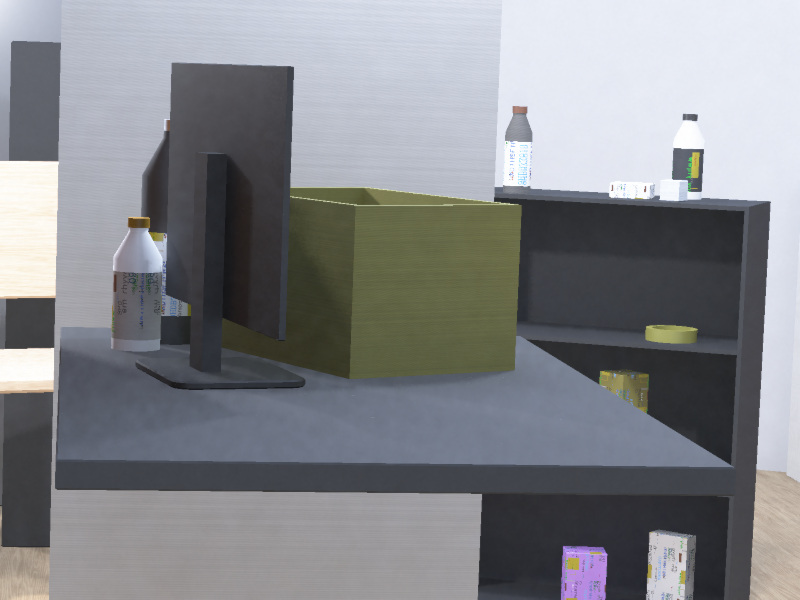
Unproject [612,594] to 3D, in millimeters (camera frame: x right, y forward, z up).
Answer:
(437, 4638, -606)

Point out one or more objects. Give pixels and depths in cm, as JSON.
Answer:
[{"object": "bottle", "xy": [137, 290], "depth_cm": 303.7}]

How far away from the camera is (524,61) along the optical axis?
6.385 meters

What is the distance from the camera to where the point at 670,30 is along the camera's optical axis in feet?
20.481

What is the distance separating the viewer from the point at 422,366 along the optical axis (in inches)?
114.54

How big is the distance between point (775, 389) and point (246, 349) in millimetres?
3408

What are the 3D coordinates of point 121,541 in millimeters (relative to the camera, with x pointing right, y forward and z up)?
(-452, 3660, -392)

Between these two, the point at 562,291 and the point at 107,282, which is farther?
the point at 562,291

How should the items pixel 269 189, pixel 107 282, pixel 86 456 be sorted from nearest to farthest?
pixel 86 456 → pixel 269 189 → pixel 107 282

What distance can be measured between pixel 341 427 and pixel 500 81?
404.0cm

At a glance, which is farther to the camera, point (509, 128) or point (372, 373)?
point (509, 128)

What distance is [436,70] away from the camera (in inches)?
143.83

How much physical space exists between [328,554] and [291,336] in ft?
2.737

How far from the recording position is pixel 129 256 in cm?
303.5

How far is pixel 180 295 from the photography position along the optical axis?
2.980 m

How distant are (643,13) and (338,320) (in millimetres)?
3575

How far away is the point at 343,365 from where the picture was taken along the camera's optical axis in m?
2.860

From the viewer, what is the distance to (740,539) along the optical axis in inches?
173.91
